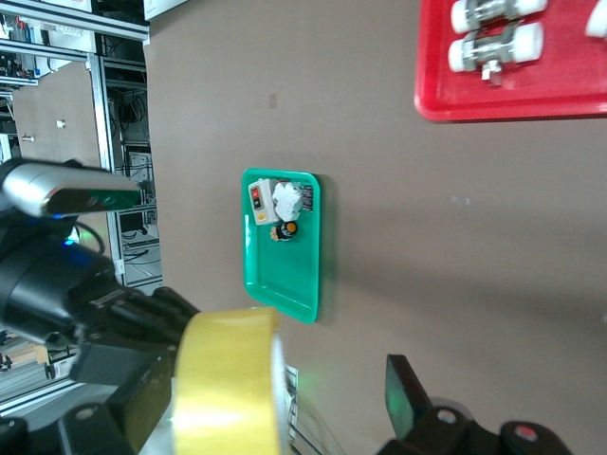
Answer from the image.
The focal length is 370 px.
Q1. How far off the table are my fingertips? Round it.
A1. About 18 inches.

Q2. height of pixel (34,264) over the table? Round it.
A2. About 21 inches.

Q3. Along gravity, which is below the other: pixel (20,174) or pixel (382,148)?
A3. Pixel (382,148).

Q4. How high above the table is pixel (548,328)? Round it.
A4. About 0 inches.

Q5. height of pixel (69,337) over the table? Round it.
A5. About 20 inches.

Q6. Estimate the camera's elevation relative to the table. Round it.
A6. About 22 inches.

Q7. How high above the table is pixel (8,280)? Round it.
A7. About 21 inches.

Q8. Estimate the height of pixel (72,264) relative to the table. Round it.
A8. About 20 inches.

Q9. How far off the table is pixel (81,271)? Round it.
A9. About 20 inches.

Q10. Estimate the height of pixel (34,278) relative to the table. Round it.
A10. About 21 inches.

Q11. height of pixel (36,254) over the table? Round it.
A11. About 21 inches.

